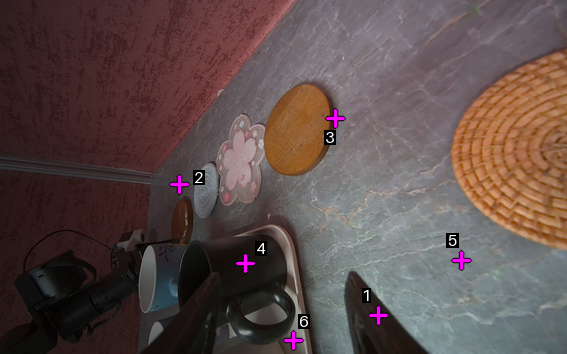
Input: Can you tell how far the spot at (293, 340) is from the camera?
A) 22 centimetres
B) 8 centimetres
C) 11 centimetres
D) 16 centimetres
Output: A
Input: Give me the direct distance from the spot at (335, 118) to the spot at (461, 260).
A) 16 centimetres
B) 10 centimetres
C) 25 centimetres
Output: A
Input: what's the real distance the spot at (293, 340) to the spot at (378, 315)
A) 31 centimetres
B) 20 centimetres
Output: B
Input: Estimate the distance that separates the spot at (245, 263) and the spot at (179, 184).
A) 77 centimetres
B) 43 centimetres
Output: B
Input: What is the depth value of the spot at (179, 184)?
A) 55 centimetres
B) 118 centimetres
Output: A
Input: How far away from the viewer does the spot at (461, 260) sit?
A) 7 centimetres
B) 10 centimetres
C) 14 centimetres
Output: C
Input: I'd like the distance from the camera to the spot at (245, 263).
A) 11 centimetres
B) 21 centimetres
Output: B
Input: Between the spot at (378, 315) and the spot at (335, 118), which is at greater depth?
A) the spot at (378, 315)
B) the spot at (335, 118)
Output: B
